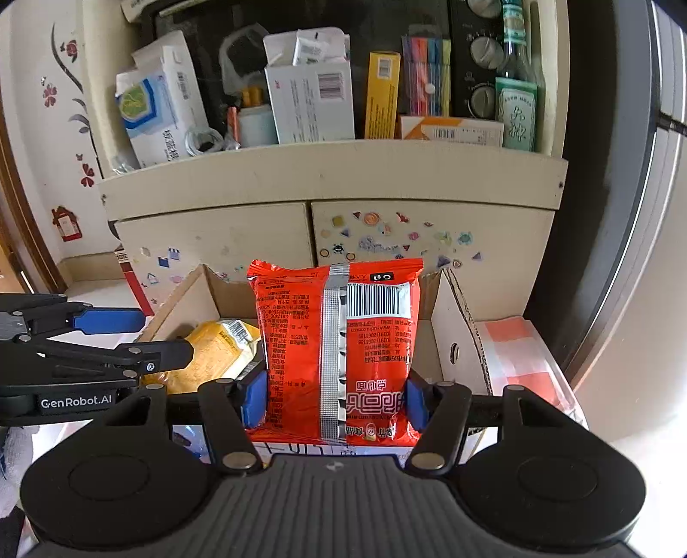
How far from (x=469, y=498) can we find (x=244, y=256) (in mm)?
342

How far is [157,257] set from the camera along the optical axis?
36.7 cm

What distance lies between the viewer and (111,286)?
1.005 m

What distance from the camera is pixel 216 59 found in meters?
0.294

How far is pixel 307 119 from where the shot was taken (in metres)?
0.261

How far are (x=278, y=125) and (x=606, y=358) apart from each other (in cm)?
44.1

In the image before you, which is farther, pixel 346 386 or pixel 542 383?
pixel 542 383

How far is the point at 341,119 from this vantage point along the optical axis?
0.260 metres

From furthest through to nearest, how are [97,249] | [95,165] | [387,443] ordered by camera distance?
[97,249] > [95,165] > [387,443]

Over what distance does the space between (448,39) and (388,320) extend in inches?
12.82

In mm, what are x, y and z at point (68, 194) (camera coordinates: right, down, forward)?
(-986, -366, 830)

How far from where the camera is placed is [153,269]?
379mm

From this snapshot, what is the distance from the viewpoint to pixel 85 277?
105.1 cm

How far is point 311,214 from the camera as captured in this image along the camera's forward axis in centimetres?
31.9

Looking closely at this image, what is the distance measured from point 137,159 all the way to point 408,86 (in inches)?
12.82

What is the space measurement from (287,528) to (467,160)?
1.002 feet

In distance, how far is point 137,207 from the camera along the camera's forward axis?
322 mm

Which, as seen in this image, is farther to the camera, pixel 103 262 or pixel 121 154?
pixel 103 262

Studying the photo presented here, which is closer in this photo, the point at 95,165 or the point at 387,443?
the point at 387,443

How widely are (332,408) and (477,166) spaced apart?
0.259 metres

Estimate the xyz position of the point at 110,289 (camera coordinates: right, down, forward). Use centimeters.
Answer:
(-84.5, -1.4, 98.9)

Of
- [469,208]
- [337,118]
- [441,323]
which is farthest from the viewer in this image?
[441,323]

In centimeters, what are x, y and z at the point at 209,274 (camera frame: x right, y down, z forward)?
(-15.1, -2.3, 36.5)
